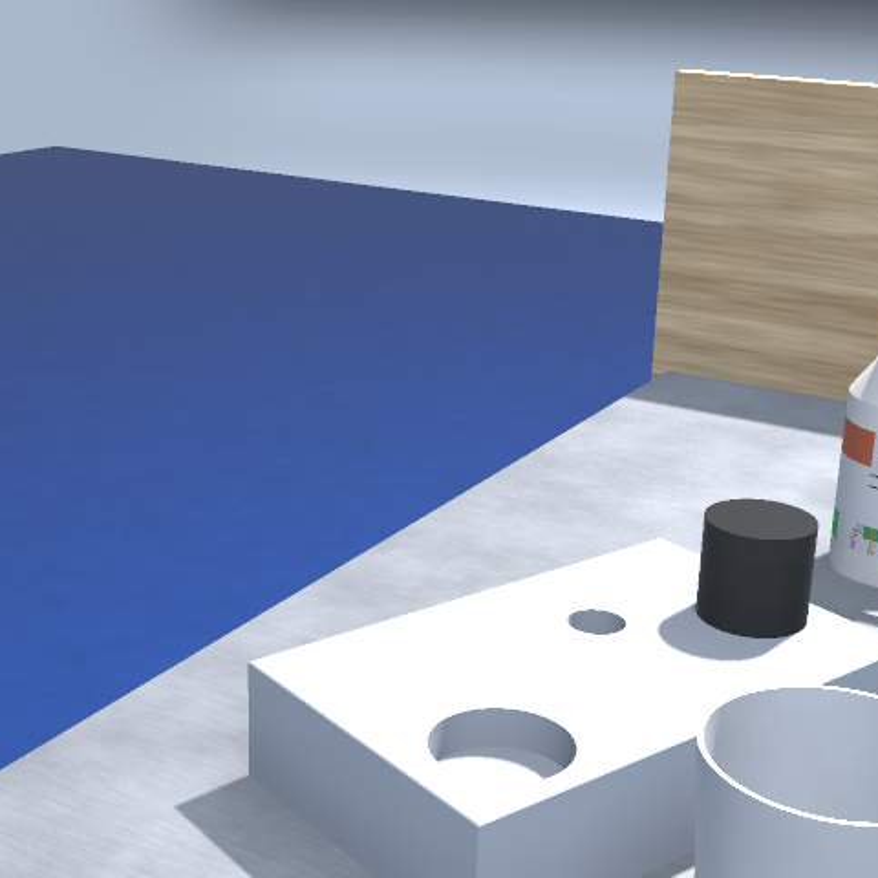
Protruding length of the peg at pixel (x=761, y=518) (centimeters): 4
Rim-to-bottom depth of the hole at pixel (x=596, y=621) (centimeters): 1
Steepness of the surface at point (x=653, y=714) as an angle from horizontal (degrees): 0
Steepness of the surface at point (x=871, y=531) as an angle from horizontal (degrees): 90
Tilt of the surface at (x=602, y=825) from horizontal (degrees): 90
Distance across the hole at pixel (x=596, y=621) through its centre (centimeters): 2
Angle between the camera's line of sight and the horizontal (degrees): 19
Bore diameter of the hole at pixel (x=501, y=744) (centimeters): 5
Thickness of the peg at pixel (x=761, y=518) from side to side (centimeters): 4
